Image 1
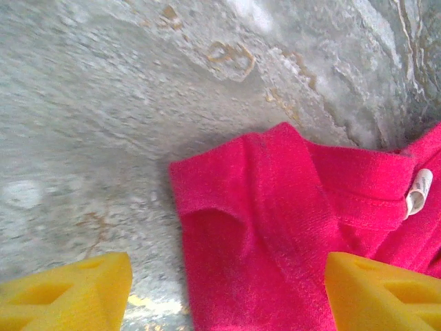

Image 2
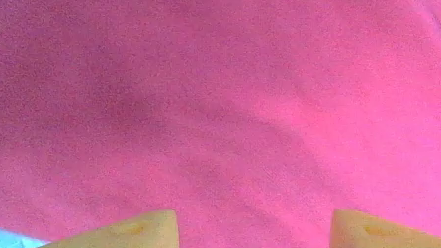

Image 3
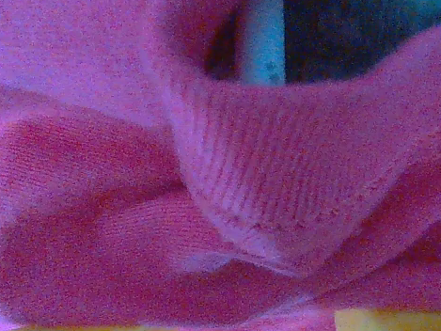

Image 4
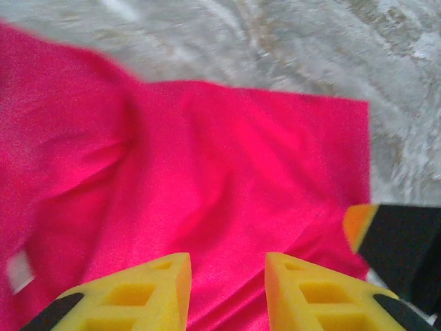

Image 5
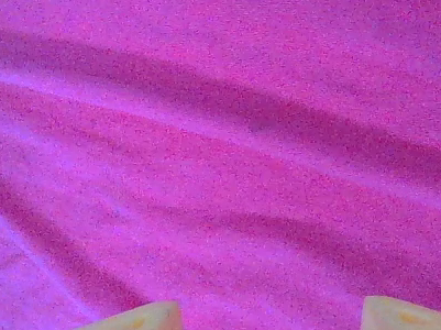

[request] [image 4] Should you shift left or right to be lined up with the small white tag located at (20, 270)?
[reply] Left!
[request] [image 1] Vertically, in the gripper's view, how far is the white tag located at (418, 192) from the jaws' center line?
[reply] It's 7 millimeters up.
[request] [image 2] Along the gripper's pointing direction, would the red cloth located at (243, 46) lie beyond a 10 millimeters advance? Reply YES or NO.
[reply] YES
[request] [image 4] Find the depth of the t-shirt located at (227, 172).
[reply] About 208 millimeters from the camera.
